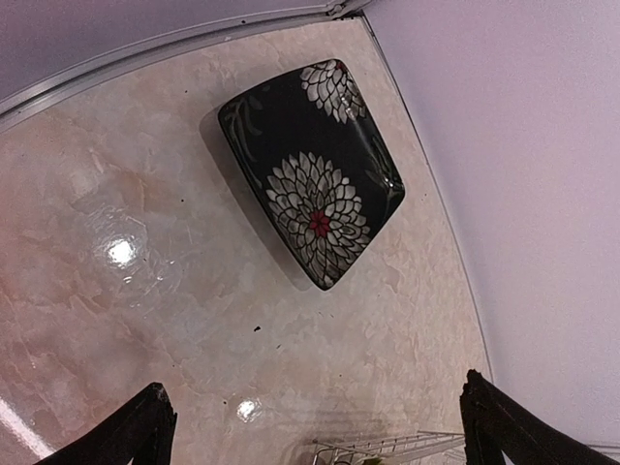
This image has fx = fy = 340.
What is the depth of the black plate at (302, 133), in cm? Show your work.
True span ≈ 19.5 cm
Edge pixels: (274, 78), (361, 252)
Span in the image = √((361 − 274)² + (252 − 78)²) = 195 px
Distance = focal length × true span ÷ span in the image = 340 × 19.5 ÷ 195 = 34.0 cm
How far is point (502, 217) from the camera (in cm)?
52.3
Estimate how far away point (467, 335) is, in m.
0.588
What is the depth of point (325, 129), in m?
0.355
